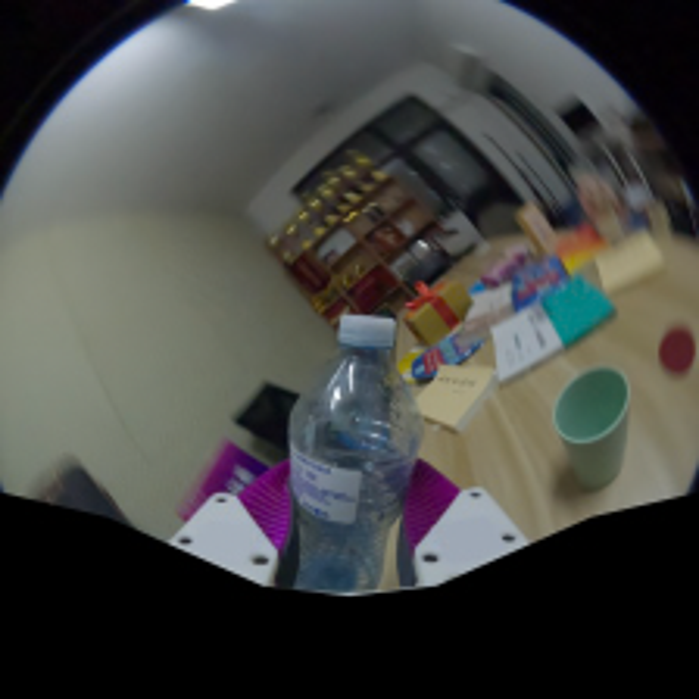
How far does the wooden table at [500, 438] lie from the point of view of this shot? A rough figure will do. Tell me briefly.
34 centimeters or so.
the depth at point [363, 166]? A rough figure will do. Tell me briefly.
It's 278 centimeters away.
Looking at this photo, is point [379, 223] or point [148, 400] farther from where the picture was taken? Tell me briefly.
Looks like point [379, 223].
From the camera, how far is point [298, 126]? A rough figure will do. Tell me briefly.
It's about 242 centimeters away.
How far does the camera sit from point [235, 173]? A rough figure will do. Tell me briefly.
Close to 250 centimeters.
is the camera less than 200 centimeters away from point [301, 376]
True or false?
False
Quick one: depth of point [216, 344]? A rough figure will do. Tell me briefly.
The depth is 181 centimeters.
